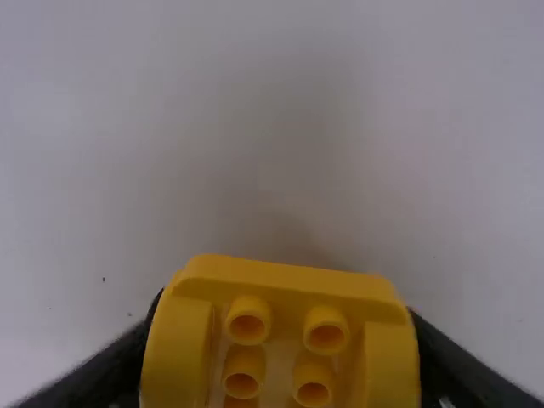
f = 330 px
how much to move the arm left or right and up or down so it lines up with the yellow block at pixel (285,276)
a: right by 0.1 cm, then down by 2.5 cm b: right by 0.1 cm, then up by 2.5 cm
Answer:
b: right by 0.1 cm, then up by 2.5 cm
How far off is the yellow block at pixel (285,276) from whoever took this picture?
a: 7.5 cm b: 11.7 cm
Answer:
a: 7.5 cm
